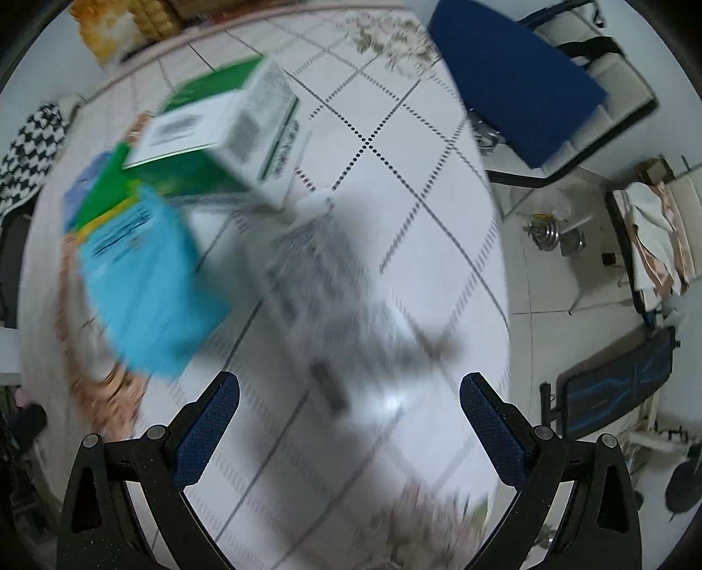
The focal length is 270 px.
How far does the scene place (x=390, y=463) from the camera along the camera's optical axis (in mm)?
148

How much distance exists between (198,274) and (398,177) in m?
0.151

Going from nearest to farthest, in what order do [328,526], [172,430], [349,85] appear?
[172,430], [328,526], [349,85]

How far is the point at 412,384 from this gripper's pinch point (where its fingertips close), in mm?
45

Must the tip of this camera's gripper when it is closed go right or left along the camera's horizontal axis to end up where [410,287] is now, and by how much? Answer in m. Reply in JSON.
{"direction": "right", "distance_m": 0.033}

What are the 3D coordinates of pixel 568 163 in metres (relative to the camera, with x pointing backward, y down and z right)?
(-0.395, -0.295, 0.469)

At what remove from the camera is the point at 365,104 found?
0.181 meters

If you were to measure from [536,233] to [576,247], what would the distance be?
198 millimetres

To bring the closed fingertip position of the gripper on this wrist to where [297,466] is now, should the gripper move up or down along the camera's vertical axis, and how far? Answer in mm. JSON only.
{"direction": "down", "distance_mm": 71}

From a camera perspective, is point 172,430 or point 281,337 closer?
point 172,430

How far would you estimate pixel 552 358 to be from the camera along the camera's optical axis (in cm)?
79.1

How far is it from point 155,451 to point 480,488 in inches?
7.85

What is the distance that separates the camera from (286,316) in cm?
15.8

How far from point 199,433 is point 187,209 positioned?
16.4cm

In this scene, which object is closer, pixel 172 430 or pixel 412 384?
pixel 172 430

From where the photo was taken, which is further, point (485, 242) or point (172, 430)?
point (485, 242)

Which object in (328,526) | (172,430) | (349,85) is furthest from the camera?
(349,85)

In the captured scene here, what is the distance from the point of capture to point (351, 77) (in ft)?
0.609

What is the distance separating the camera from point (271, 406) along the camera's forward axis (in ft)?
0.497

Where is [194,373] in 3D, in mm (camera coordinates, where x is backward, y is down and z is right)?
(-153, 50, -106)

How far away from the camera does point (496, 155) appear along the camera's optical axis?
487 mm

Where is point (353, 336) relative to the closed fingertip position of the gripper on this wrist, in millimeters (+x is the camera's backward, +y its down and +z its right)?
(-28, -15, -1)

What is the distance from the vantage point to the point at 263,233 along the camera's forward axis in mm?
164

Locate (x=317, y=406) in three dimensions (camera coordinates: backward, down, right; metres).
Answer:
(-0.152, 0.065, -0.021)

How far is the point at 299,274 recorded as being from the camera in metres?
0.161

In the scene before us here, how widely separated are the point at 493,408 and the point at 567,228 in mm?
1046

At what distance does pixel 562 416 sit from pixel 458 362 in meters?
0.986
